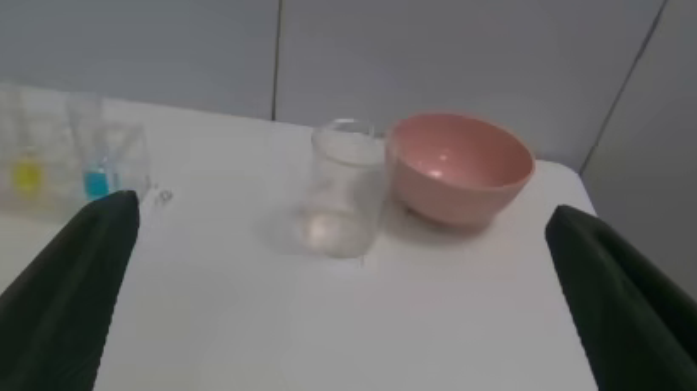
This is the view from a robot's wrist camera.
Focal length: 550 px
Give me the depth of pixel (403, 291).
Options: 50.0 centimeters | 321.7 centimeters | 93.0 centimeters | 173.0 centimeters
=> 50.0 centimeters
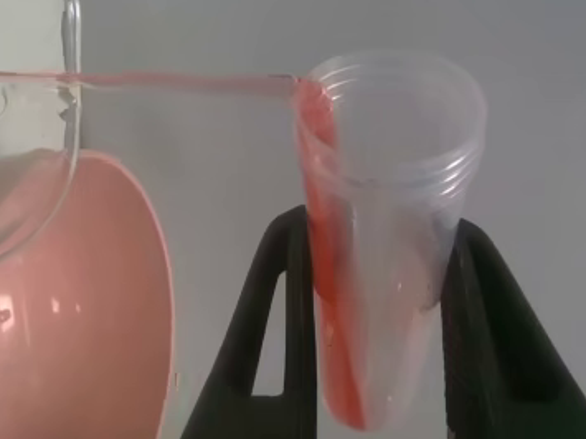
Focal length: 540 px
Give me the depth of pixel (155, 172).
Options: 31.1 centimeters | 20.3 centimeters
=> 31.1 centimeters
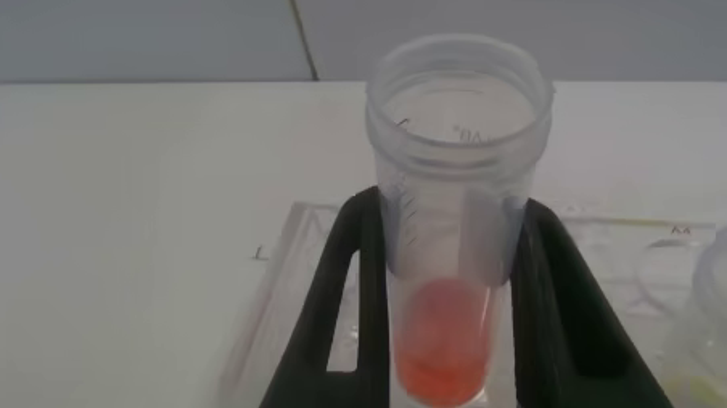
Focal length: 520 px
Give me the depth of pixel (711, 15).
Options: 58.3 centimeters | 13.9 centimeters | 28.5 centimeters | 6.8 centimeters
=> 28.5 centimeters
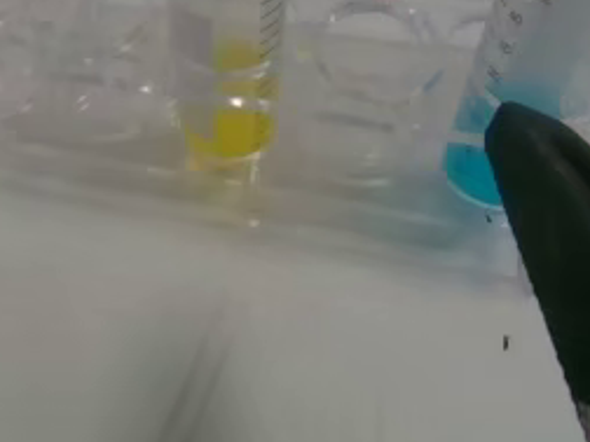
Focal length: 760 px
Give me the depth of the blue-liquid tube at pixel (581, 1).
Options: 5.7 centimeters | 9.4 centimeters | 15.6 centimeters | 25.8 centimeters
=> 15.6 centimeters
